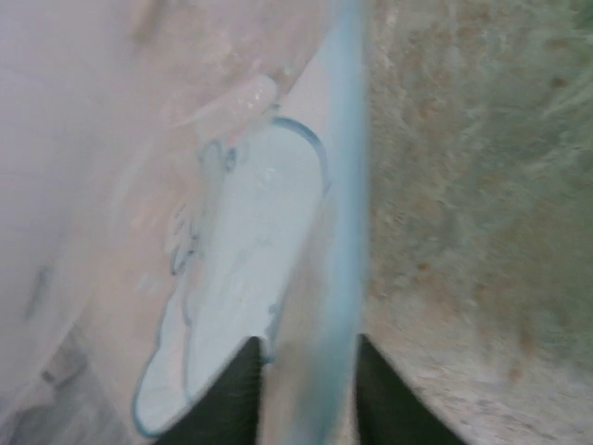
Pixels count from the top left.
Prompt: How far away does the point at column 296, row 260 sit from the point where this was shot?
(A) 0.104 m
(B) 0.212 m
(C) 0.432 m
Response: B

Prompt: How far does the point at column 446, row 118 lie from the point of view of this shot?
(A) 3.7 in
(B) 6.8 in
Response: B

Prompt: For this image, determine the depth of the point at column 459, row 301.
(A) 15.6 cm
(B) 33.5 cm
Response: A

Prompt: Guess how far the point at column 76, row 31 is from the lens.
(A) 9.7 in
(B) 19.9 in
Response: B

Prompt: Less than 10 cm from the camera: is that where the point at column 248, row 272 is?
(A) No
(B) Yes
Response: A

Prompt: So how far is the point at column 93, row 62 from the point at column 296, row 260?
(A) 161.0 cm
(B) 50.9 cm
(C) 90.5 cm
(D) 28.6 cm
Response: B

